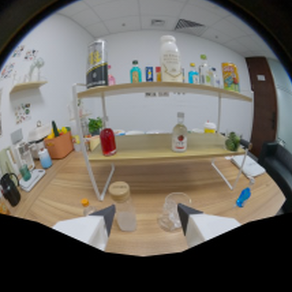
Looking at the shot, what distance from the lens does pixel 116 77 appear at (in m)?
1.779

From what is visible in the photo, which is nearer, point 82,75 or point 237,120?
point 82,75

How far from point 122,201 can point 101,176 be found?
315 mm

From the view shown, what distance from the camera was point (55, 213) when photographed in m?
0.256

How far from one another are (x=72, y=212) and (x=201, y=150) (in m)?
0.431

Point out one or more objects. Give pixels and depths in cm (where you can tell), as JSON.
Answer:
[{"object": "cork-coloured lid", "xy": [119, 188], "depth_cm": 20.3}, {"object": "wooden table", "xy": [147, 176], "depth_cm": 46.8}, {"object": "black mug", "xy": [10, 188]}, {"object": "orange pot", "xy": [59, 145], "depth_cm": 59.1}, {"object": "black chair", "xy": [280, 163]}, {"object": "red-and-white label", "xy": [180, 145], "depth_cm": 28.6}]

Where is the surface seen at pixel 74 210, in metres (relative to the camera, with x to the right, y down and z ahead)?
(-0.230, 0.207, 0.289)

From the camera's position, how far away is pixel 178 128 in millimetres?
276

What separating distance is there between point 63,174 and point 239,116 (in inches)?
121.18

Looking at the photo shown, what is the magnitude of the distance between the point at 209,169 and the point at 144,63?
198.4 centimetres

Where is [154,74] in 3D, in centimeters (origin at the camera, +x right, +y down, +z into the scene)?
(15.7, -122.6, 176.9)

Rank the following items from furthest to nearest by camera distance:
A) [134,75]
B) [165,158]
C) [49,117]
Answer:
[49,117]
[134,75]
[165,158]

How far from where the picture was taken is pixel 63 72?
921 millimetres

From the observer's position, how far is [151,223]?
268 millimetres

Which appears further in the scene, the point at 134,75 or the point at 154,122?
the point at 154,122

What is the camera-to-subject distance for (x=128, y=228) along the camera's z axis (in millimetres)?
231

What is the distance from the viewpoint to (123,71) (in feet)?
5.726

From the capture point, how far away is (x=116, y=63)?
1.680m
